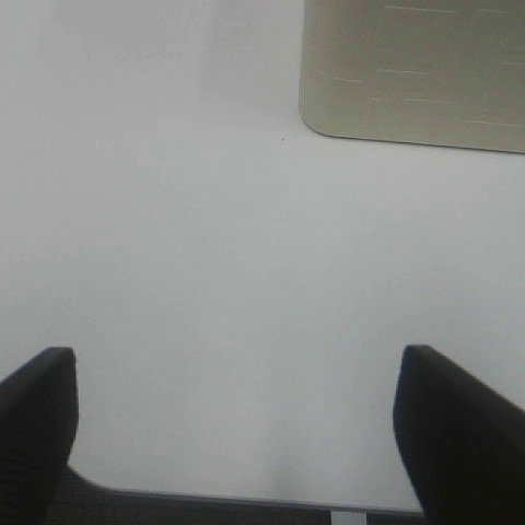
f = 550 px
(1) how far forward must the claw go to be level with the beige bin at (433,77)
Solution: Roughly 0.302 m ahead of the tips.
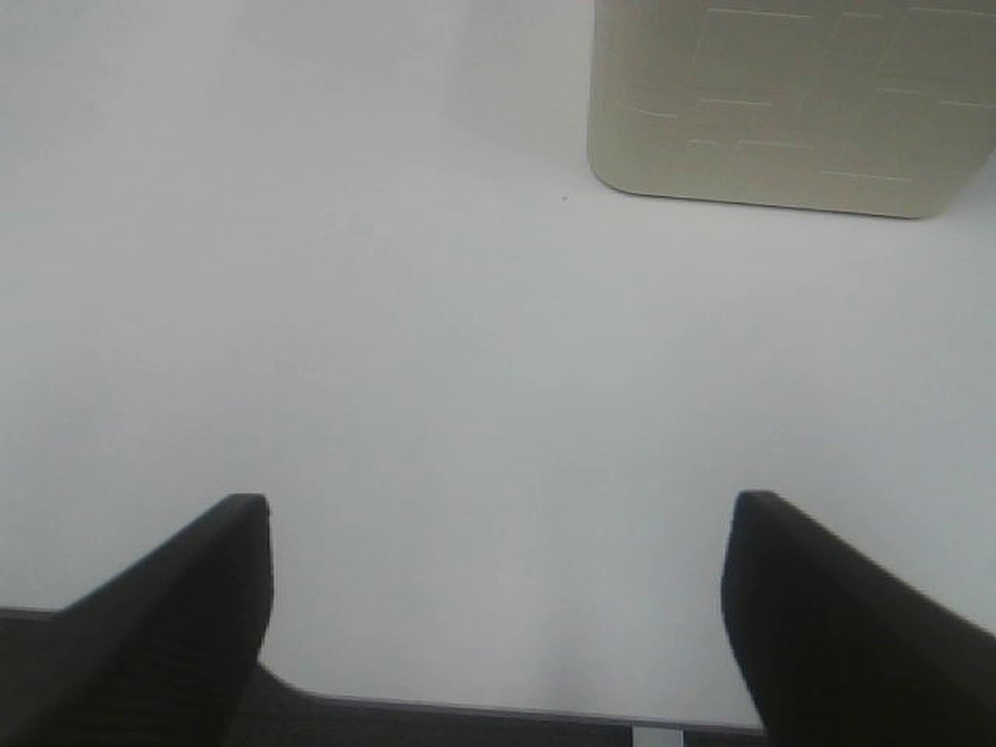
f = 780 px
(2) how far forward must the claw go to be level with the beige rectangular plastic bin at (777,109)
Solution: Roughly 0.303 m ahead of the tips.
